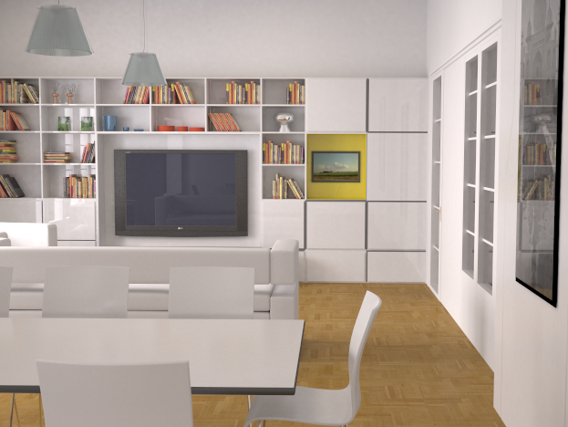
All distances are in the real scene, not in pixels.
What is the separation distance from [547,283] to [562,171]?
532mm

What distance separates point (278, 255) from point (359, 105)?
4108 mm

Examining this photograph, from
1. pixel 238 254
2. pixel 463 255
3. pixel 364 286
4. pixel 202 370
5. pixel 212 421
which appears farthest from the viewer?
pixel 364 286

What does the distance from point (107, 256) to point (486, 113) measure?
10.3ft

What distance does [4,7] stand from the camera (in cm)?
1023

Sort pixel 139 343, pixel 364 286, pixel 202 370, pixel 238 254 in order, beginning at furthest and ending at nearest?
pixel 364 286 → pixel 238 254 → pixel 139 343 → pixel 202 370

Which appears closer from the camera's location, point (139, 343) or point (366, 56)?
point (139, 343)

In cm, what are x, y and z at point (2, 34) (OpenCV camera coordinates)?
(-351, -223, 1025)

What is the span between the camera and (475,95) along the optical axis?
6.82m

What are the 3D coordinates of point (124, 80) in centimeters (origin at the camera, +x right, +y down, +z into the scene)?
(-156, -130, 802)

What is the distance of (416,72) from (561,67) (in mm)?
6574

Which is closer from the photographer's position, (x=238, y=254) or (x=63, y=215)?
(x=238, y=254)

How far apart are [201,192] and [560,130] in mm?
6922

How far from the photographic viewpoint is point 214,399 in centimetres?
518

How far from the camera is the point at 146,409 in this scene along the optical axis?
2.54 m

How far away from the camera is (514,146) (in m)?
4.45

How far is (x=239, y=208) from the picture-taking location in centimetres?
1007

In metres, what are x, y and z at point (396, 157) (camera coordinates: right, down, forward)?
(1.35, -0.68, 9.69)

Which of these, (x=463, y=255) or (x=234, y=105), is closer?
(x=463, y=255)

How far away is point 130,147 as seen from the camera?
10.2 metres

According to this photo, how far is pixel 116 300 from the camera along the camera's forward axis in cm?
453

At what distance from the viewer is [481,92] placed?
634 cm

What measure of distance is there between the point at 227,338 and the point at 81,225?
21.9 feet
